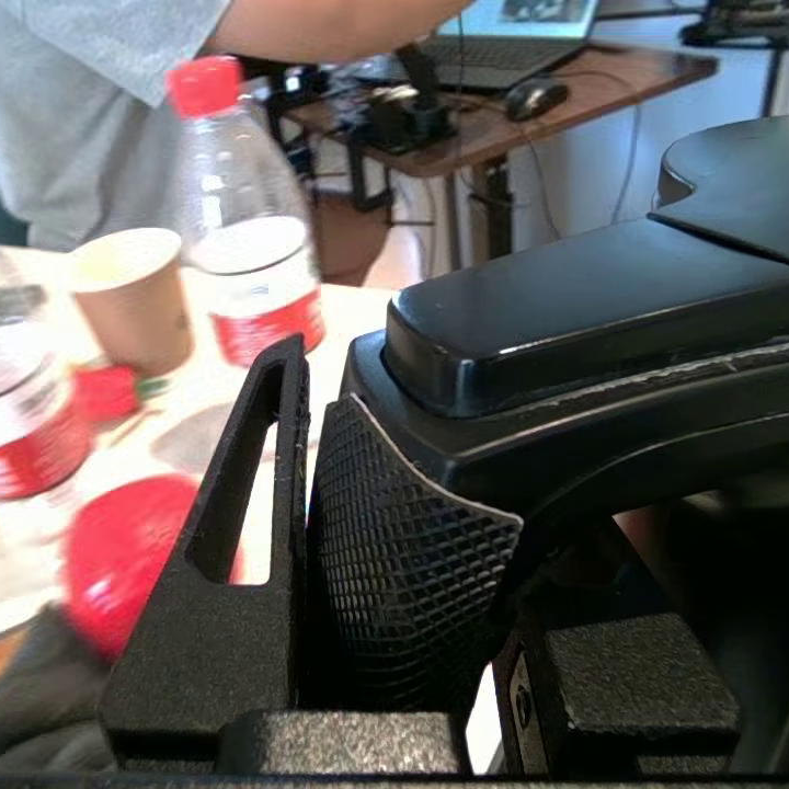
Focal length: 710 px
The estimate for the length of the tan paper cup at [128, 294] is 10.3 cm.
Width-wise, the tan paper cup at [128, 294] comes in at 6.3 cm.
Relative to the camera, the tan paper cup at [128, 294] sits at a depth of 44.0 cm.
